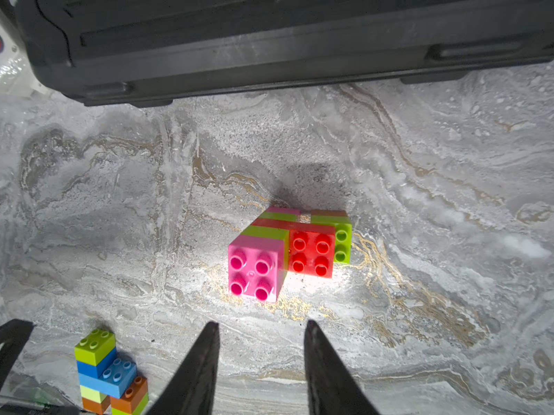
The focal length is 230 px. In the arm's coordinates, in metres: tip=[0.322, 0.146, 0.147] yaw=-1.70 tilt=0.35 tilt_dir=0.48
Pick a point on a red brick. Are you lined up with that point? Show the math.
Red brick: at (310, 252)
Where the gripper would land: (279, 282)
Gap right in the image: about 0.018 m
Gap up in the image: about 0.004 m
Image right, in the arm's axes = (cos(yaw), sin(yaw)) = (cos(-1.70), sin(-1.70)) = (-0.129, -0.992)
Image up, in the arm's axes = (-sin(yaw), cos(yaw)) = (0.992, -0.129)
Move = gap right * image right + gap up * image up = 0.018 * (-0.129, -0.992) + 0.004 * (0.992, -0.129) = (0.002, -0.018) m
Goal = tip + move = (0.322, 0.146) + (0.002, -0.018) = (0.324, 0.128) m
Distance to move = sqrt(0.002^2 + (-0.018)^2) = 0.018 m
Lined up (within 0.02 m)? 0.018 < 0.02, so yes
